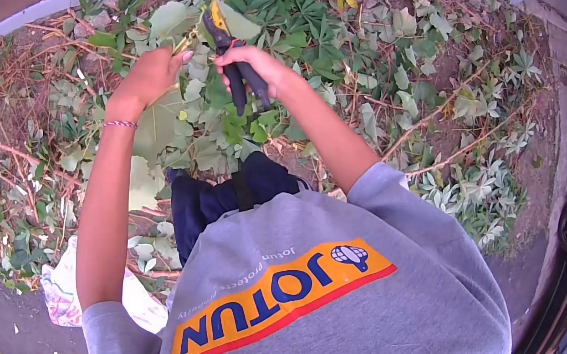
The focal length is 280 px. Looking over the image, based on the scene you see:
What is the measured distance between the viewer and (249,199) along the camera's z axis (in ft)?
1.487

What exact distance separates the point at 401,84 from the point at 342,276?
1.307 meters

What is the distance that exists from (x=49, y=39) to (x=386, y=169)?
1758mm

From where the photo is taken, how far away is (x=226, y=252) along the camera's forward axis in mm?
331

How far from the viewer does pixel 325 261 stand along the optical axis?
26.1cm

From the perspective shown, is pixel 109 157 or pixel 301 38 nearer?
pixel 109 157

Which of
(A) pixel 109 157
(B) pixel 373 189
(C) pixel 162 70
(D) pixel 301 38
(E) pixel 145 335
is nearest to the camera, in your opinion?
(E) pixel 145 335

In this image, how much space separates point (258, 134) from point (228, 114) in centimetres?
18.0

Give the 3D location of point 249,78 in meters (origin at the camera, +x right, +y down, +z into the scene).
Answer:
(-0.048, -0.148, 0.402)

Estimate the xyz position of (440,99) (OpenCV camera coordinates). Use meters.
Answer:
(1.009, -0.443, 1.513)

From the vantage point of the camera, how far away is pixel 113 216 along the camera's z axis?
0.932 ft

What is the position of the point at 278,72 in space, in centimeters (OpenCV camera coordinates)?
(-0.4, -15.2, 39.1)

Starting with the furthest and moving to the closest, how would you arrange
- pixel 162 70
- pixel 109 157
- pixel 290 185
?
pixel 290 185 → pixel 162 70 → pixel 109 157

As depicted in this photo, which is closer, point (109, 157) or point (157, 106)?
point (109, 157)

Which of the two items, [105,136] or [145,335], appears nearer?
[145,335]

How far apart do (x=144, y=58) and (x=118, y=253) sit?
260mm

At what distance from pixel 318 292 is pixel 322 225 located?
106mm

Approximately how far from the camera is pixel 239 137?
1.271m

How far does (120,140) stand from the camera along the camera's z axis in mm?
284

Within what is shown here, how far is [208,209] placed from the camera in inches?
20.59

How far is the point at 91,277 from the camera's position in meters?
0.253

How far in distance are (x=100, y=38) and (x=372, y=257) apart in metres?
1.452

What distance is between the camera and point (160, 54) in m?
0.330
